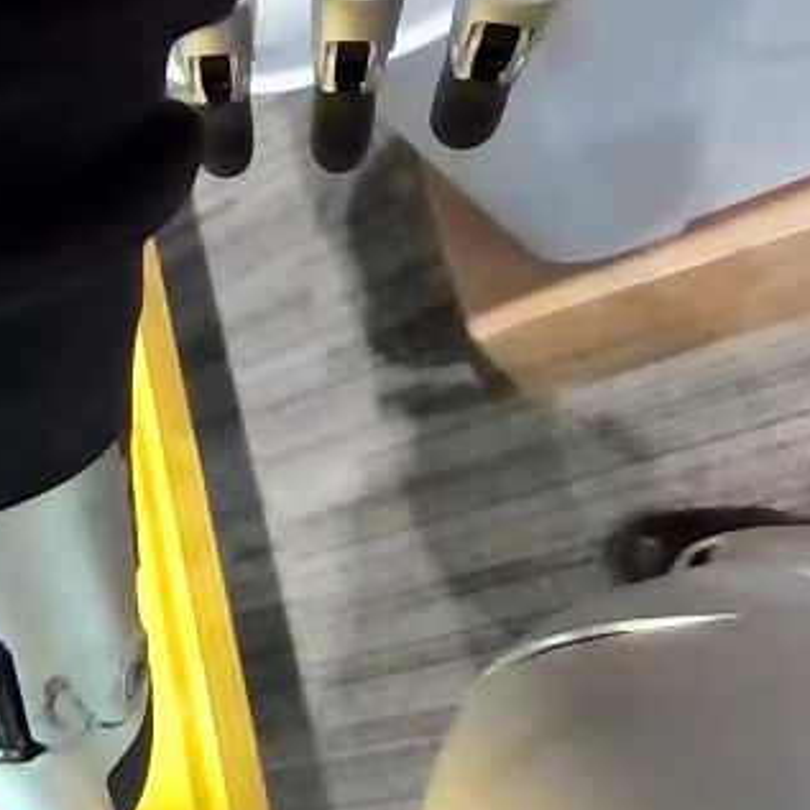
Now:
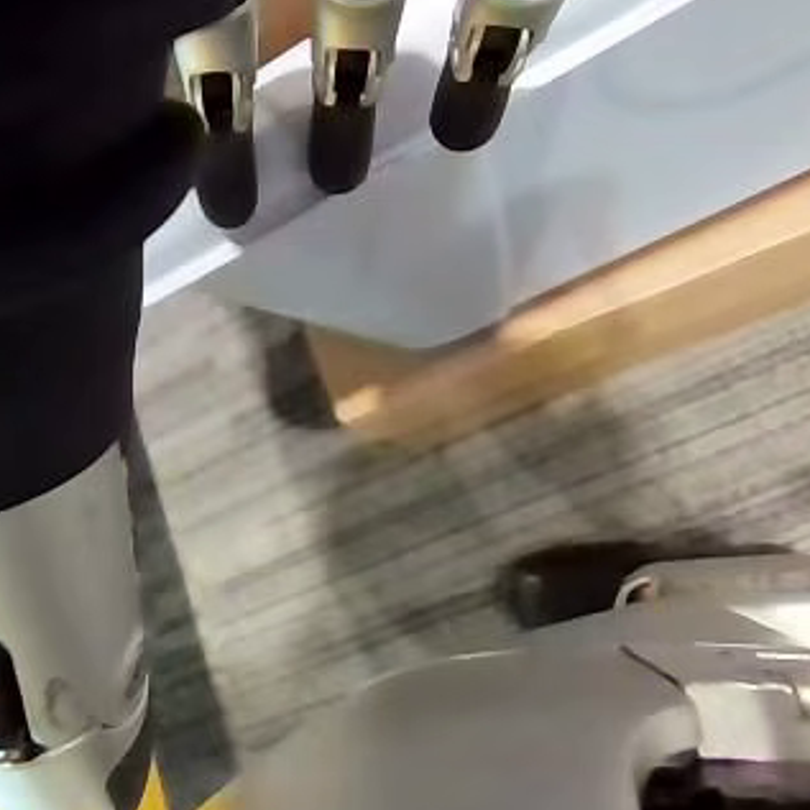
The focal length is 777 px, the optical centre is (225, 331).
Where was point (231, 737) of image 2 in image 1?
[302, 673]
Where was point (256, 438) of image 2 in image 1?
[352, 373]
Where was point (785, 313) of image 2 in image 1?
out of view
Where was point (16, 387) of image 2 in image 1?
on the gripper
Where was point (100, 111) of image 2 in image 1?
on the gripper
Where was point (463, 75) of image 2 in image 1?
on the gripper
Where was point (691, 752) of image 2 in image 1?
out of view
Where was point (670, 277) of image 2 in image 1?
out of view
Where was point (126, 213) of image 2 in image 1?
on the gripper
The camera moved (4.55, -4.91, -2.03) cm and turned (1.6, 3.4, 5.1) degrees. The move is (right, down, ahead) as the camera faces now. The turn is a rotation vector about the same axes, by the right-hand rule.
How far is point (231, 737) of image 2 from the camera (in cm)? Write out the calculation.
Match in image 1: (302, 673)
Lens distortion: small
With the camera's turn undone = (302, 673) rotated by (-1.6, -3.4, -5.1) degrees = (288, 691)
Shift in x = 288 − 231 = 57 px
Pixels from centre = 288 − 225 = 63 px
Depth = (focal length × move right − pixels from centre × move ahead) ÷ shift = (777 × 4.55 − 63 × (-2.03)) ÷ 57 = (3535.35 − (-127.89)) ÷ 57 = 3663.24 ÷ 57 = 64.3 cm
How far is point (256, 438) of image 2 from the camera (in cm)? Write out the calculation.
Match in image 1: (352, 373)
Lens distortion: small
With the camera's turn undone = (352, 373) rotated by (-1.6, -3.4, -5.1) degrees = (309, 385)
Shift in x = 309 − 256 = 53 px
Pixels from centre = 309 − 225 = 84 px
Depth = (focal length × move right − pixels from centre × move ahead) ÷ shift = (777 × 4.55 − 84 × (-2.03)) ÷ 53 = (3535.35 − (-170.52)) ÷ 53 = 3705.87 ÷ 53 = 69.9 cm
